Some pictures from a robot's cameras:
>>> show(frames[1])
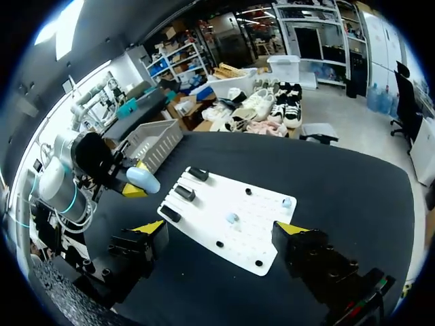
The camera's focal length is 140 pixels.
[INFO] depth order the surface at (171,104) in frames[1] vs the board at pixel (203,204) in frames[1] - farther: The surface at (171,104) in frames[1].
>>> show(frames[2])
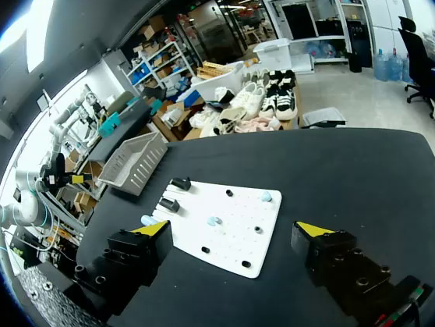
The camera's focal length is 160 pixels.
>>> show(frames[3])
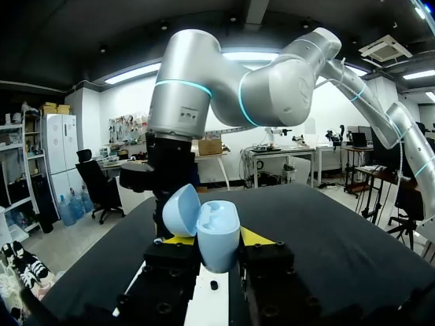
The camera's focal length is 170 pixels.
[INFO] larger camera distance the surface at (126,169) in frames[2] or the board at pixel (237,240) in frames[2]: The surface at (126,169) in frames[2].
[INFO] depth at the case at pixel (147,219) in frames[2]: 32 cm.
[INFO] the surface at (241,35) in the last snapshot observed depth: 236 cm.
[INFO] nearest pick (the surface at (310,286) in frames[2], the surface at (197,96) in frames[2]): The surface at (310,286) in frames[2].
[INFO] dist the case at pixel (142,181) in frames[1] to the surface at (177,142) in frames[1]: 37 cm.
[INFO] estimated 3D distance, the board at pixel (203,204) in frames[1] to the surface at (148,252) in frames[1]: 25 cm.
